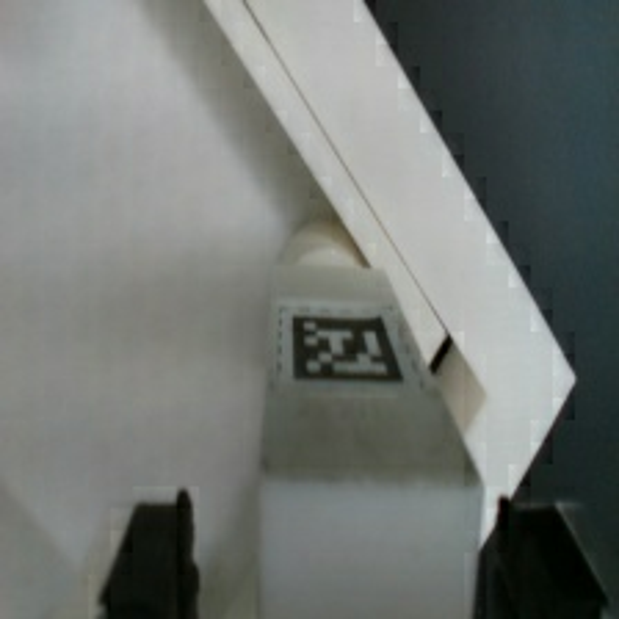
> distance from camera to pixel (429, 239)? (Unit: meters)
Somewhere near 0.121 meters.
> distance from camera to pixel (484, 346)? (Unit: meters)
Somewhere near 0.127 meters.
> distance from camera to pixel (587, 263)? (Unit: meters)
Somewhere near 0.156 meters.
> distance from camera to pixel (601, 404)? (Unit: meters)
Somewhere near 0.164 meters.
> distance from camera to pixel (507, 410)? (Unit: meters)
Somewhere near 0.130 meters.
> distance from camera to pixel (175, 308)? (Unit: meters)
Somewhere near 0.147 meters.
